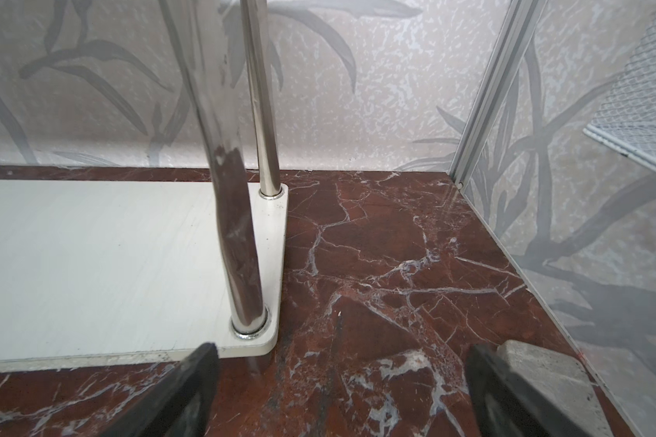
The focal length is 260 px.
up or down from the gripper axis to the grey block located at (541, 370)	down
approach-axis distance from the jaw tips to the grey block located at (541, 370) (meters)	0.083
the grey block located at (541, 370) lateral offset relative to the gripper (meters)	0.174 to the right
